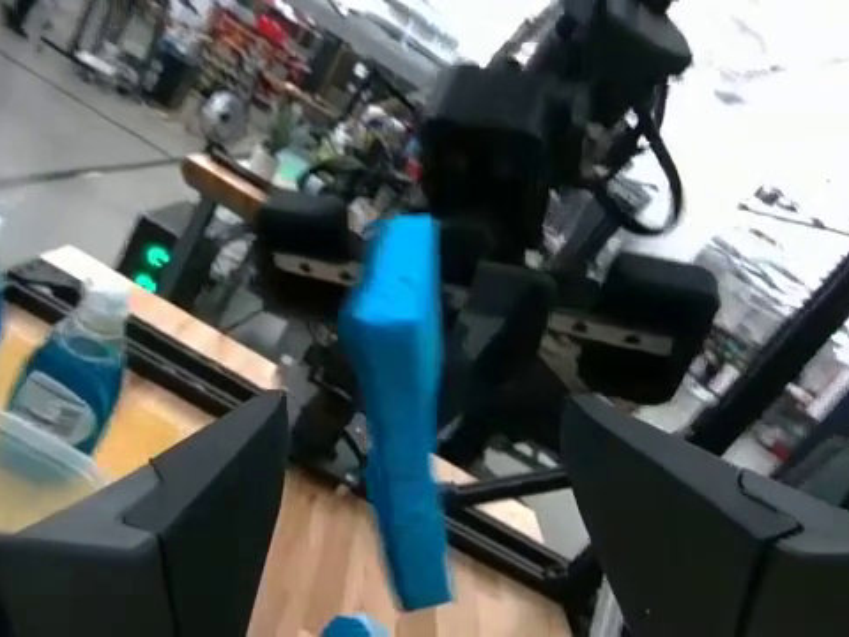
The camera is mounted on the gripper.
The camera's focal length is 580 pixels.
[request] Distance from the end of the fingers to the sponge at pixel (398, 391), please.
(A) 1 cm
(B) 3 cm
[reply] B
